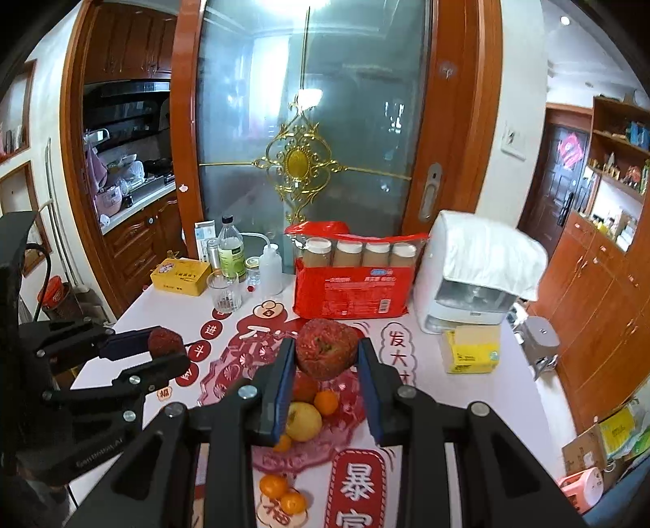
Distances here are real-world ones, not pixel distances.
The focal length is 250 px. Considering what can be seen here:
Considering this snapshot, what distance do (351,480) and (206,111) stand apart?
0.907m

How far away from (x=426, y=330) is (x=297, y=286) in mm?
339

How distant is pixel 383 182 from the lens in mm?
595

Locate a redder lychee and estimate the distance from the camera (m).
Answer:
[326, 348], 0.105 m

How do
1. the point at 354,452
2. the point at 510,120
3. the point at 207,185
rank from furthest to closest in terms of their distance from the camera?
the point at 207,185, the point at 510,120, the point at 354,452

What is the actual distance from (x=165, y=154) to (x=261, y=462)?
8.178 ft

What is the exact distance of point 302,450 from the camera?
0.324 m

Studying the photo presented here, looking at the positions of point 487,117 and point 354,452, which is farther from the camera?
point 487,117

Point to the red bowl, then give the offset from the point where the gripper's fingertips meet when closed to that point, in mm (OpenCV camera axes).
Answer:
(349, 410), offset (39, 181, 241)

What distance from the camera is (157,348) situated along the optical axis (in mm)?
137

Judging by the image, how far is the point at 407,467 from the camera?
4.7 centimetres

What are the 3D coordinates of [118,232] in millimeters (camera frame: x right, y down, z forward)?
(-1220, -278, 1065)

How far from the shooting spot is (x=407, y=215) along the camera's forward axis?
2.033ft

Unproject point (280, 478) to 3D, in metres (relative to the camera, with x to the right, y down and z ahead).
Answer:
(-0.068, 0.303, 0.284)

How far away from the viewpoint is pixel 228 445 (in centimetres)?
5.1

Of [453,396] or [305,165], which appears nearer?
[453,396]

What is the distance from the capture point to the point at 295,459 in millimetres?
297

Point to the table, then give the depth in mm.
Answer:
(488, 390), 445 mm

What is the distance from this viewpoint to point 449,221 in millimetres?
462

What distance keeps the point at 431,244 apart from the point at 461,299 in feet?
0.483
